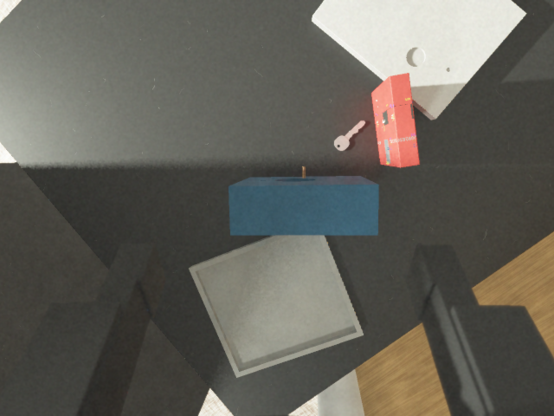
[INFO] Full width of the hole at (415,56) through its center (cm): 2.3
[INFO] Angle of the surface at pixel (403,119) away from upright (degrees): 90
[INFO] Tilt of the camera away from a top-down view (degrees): 9
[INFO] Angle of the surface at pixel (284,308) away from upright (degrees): 90
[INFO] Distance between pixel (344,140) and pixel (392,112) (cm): 11.7
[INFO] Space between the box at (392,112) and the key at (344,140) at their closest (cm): 1.3
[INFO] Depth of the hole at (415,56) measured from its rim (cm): 0.4
